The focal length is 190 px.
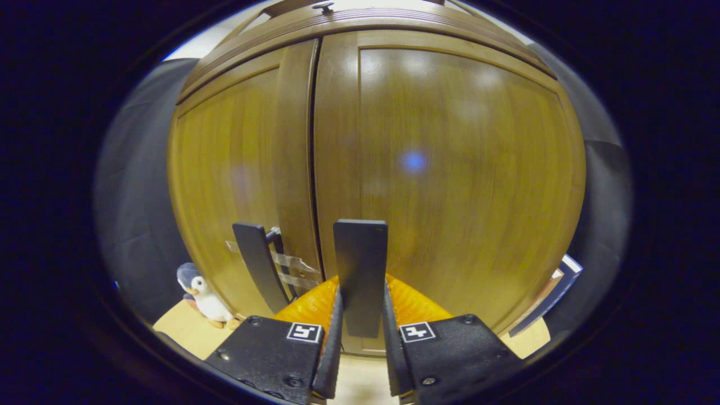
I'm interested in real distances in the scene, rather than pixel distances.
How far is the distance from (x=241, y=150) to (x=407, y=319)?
0.652 feet

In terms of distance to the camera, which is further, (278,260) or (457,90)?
(278,260)

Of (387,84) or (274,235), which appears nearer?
(387,84)

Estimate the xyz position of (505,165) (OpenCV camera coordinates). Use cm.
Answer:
(11.7, -3.9, 10.8)

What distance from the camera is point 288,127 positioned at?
0.126 meters

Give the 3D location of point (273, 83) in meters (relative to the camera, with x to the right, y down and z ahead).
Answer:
(-0.086, -0.137, 0.120)

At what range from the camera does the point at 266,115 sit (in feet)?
0.414

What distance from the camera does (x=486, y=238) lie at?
130 millimetres

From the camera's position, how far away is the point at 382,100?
0.359 ft

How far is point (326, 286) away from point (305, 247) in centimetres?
5.1

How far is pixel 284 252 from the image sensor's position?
0.165 meters

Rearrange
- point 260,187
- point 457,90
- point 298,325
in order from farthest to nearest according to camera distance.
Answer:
point 260,187
point 457,90
point 298,325

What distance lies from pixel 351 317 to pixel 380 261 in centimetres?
7.0

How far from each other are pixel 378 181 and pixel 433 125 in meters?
0.064

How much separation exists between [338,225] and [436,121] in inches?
4.23

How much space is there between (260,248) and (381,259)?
97 mm

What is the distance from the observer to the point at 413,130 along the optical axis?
0.114m

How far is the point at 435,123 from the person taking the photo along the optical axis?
0.109 metres

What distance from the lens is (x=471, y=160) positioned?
113 mm

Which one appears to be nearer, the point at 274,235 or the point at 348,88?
the point at 348,88

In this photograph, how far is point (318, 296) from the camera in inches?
4.19

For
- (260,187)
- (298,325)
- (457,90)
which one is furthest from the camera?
(260,187)

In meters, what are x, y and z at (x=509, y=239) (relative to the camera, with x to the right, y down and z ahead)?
(0.142, 0.036, 0.127)
